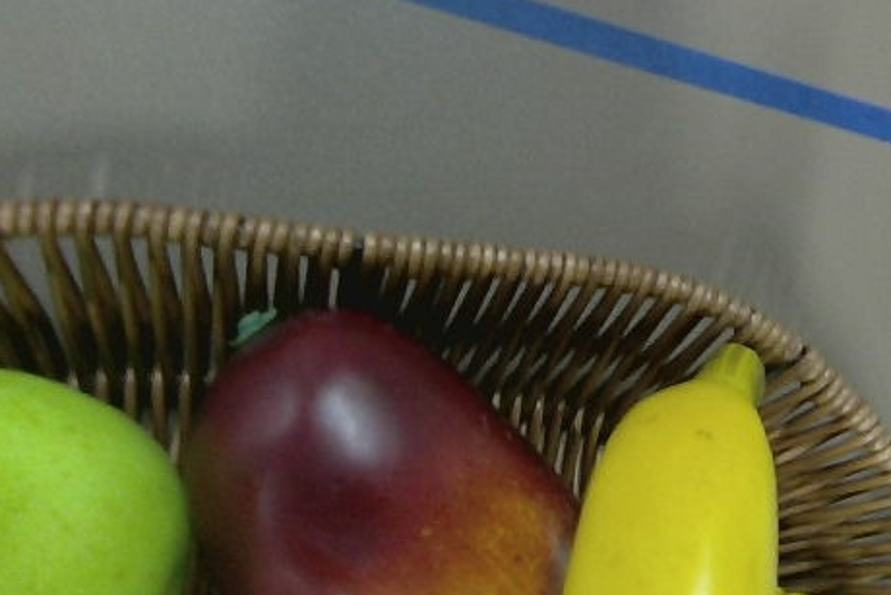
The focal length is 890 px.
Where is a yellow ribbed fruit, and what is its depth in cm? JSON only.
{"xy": [671, 574], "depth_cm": 13.5}
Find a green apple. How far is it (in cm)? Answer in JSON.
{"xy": [72, 504], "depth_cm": 15.9}
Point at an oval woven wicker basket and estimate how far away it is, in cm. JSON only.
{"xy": [117, 301], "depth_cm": 20.0}
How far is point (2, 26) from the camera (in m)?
0.214
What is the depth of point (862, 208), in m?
0.283
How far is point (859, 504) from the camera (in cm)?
23.3
